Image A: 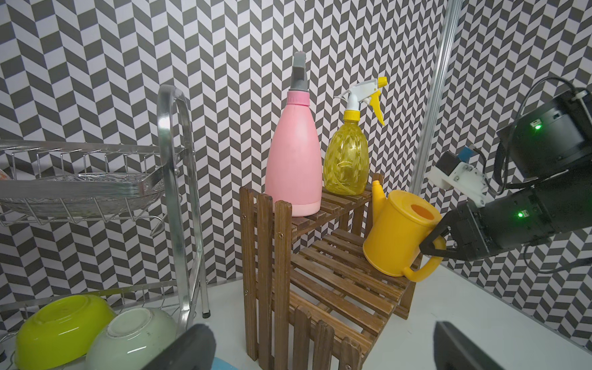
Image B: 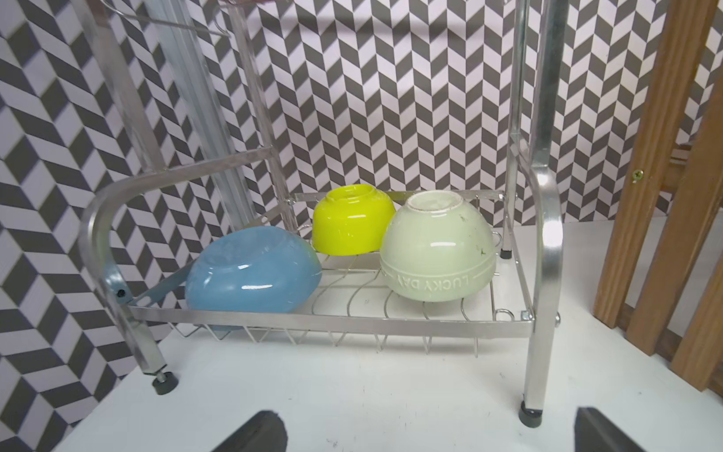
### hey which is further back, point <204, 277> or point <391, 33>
point <391, 33>

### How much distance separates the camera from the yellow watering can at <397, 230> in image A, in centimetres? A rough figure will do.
35

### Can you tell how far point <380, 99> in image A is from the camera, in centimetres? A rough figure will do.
70

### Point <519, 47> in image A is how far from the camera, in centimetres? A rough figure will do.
58

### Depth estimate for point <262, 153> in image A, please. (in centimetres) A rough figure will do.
57

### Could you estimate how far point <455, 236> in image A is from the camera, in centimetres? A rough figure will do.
29

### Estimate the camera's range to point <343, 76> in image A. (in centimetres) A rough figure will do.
62

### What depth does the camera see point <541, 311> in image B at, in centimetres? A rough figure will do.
17

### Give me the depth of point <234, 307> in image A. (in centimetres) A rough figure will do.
50

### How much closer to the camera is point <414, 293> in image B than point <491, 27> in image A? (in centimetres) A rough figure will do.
39

